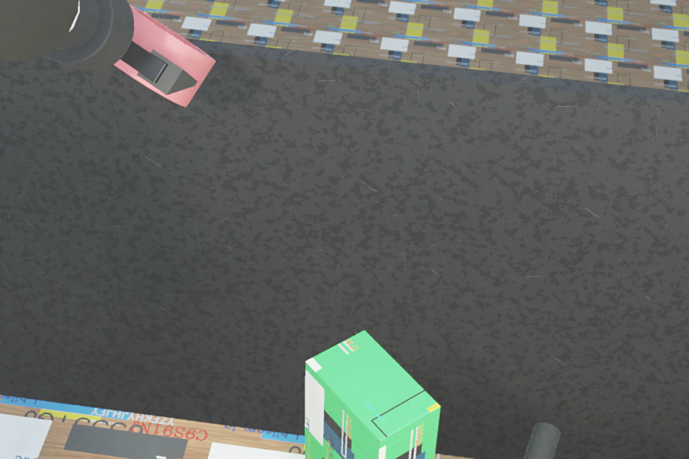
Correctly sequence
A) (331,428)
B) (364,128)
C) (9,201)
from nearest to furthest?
(331,428)
(364,128)
(9,201)

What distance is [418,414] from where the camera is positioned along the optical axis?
101.5cm

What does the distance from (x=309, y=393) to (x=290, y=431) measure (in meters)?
0.589

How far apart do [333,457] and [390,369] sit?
0.099 m

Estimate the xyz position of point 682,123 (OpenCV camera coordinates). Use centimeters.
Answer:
(32.5, -10.2, 123.7)

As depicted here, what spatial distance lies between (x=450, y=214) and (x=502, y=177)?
0.076m

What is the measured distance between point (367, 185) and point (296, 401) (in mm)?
376

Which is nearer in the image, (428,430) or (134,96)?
(428,430)

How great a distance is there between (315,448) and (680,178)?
46.5cm

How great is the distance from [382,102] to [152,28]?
27.6 cm

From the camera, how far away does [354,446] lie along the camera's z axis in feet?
3.416

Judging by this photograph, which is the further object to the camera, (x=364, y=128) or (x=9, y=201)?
(x=9, y=201)

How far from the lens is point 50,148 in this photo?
138.0 centimetres

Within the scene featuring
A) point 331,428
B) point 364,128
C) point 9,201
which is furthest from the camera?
point 9,201

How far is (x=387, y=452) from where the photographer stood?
3.326 ft

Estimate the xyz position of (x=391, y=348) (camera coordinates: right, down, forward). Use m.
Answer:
(0.055, 0.141, 1.515)

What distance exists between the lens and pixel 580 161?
1286mm

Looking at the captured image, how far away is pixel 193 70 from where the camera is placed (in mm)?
1113

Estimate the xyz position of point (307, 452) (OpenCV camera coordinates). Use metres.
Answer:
(-0.033, 0.196, 1.131)

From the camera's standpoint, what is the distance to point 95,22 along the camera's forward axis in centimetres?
93.7

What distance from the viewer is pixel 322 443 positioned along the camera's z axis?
1.094m

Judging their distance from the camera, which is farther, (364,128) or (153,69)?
(364,128)

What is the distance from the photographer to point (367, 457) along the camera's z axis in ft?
3.374
